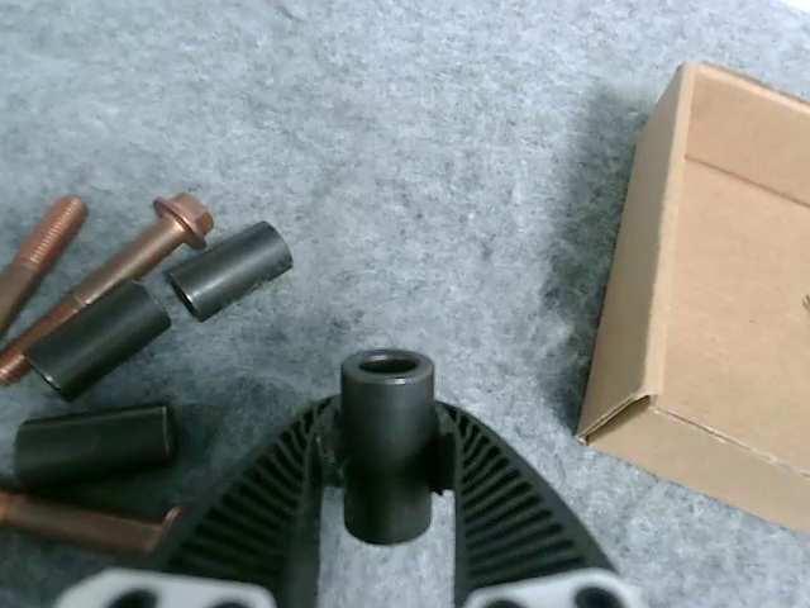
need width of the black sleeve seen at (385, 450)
0.019 metres.
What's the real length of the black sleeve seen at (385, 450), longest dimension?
0.040 metres.
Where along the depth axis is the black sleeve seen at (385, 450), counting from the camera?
0.111 metres.
